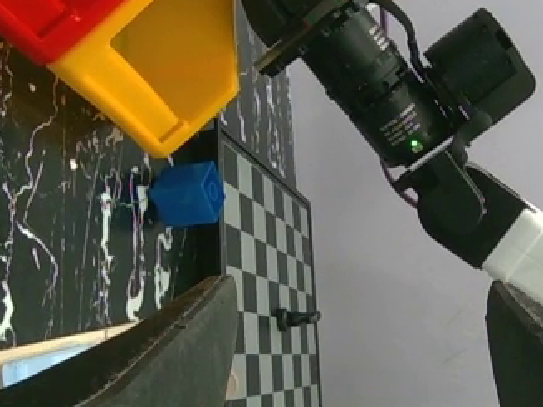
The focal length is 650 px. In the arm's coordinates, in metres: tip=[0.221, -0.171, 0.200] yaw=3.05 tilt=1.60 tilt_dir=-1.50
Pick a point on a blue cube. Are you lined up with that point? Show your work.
Blue cube: pixel (186, 195)
Where the gripper would land if lowered straight down: left of the image
Error right in the image ≈ 0.148 m
Error up in the image ≈ 0.247 m
Image right, in the arm's axes = (cos(yaw), sin(yaw)) = (cos(3.05), sin(3.05)) = (-0.996, 0.091)
Image up, in the arm's axes = (-sin(yaw), cos(yaw)) = (-0.091, -0.996)
Move = error right × image right + error up × image up = 0.148 × (-0.996, 0.091) + 0.247 × (-0.091, -0.996) = (-0.170, -0.233) m
Goal = tip + move = (0.221, -0.171) + (-0.170, -0.233) = (0.051, -0.404) m
Distance to move = √((-0.170)² + (-0.233)²) = 0.288 m
Lined up (within 0.02 m)? 0.288 ≥ 0.02, so no
